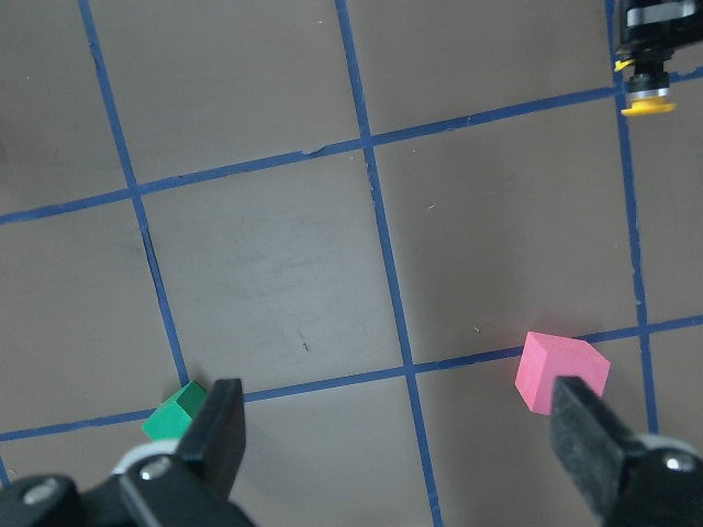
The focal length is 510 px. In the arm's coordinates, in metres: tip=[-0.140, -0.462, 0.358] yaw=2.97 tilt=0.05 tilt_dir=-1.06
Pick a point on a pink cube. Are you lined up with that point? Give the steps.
Pink cube: at (550, 357)
Spot straight below the gripper: (392, 241)
Offset right in the picture ≈ 0.141 m
Offset up in the picture ≈ -0.097 m
Picture right, in the arm's axes = (cos(yaw), sin(yaw)) = (cos(2.97), sin(2.97)) = (-0.985, 0.171)
Picture up, in the arm's axes = (-sin(yaw), cos(yaw)) = (-0.171, -0.985)
Move = offset right * picture right + offset up * picture up = 0.141 * (-0.985, 0.171) + (-0.097) * (-0.171, -0.985) = (-0.122, 0.120) m
New position = tip + move = (-0.140, -0.462) + (-0.122, 0.120) = (-0.262, -0.342) m
Distance to move = sqrt((-0.122)^2 + 0.120^2) = 0.171 m
Lined up (within 0.02 m)? 0.171 >= 0.02, so no
